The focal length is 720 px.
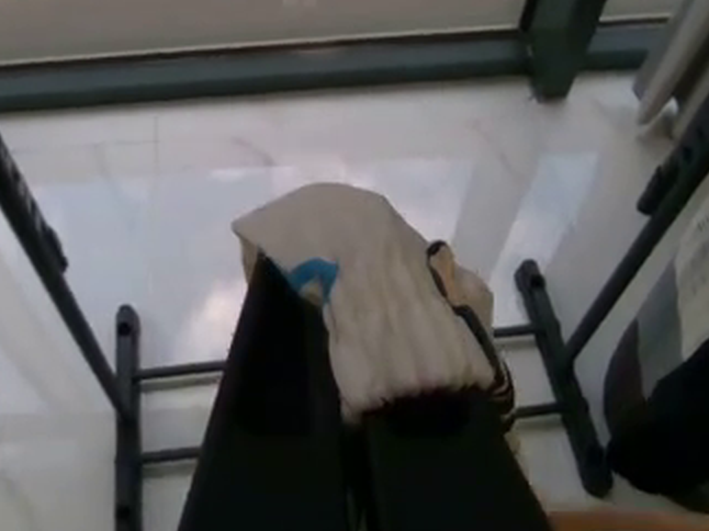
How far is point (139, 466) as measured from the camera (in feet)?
3.710

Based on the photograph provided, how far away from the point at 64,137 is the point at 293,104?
1.687 ft

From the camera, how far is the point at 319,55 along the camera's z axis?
1.596 meters

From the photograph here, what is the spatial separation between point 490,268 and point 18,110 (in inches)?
42.23

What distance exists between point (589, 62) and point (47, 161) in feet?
4.075

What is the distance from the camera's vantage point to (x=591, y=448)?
120.9 cm

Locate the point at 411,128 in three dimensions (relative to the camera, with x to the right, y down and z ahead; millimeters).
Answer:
(120, -303, 1586)

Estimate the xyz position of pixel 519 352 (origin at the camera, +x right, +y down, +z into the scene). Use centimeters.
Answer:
(28.4, 15.1, 131.7)

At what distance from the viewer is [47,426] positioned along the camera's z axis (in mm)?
1179

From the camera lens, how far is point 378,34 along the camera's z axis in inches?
63.70

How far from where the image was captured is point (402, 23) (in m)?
1.606

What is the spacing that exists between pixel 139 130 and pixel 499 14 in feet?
2.786

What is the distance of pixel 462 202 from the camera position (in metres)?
1.493

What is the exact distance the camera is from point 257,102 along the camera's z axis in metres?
1.588

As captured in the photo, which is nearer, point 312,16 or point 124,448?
point 124,448

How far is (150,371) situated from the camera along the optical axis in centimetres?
122.6

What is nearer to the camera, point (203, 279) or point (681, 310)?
point (681, 310)

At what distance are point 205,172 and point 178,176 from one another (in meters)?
0.057

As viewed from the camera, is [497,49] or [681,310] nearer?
[681,310]

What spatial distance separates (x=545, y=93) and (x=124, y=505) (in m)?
1.228

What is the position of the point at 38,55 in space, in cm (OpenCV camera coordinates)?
(-70.7, -47.1, 150.2)
